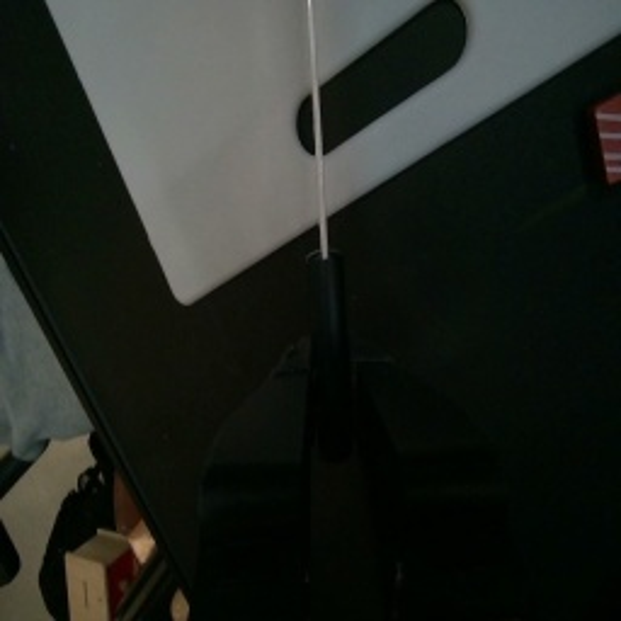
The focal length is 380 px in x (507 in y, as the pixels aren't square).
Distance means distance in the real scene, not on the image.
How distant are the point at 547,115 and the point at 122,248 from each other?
212mm

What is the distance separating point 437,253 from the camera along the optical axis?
0.17m

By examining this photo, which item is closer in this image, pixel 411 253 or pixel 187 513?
pixel 411 253

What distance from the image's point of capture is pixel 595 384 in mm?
172

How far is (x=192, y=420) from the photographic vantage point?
224 mm

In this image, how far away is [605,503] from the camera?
0.18 metres

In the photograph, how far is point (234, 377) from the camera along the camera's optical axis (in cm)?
21.2

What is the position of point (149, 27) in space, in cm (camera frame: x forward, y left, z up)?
(18.0, 7.8, 10.0)

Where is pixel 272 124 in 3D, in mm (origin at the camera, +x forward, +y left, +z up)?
(178, 19, 65)

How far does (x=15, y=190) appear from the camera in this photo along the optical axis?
0.22 m

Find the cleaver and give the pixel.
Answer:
(321, 146)

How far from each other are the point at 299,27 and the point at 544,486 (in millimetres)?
200

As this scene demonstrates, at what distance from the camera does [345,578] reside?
0.22 m

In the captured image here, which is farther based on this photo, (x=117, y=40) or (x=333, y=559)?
(x=333, y=559)

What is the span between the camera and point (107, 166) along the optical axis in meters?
0.20

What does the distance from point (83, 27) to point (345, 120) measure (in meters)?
0.14

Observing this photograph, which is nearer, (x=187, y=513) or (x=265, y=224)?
(x=265, y=224)

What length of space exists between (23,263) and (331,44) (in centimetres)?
20.4
